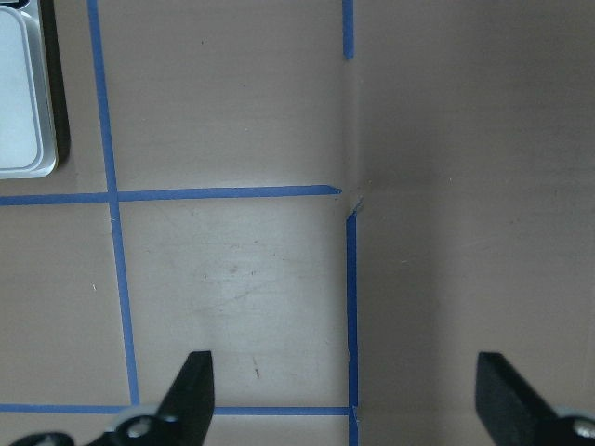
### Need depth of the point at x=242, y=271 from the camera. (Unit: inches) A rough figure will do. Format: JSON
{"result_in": 18}

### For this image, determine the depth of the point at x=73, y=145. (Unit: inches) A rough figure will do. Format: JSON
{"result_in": 17}

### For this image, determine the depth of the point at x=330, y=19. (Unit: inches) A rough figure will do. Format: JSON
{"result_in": 16}

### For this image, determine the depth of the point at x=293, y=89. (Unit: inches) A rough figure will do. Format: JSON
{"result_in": 16}

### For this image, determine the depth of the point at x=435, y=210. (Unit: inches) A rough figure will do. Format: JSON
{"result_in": 17}

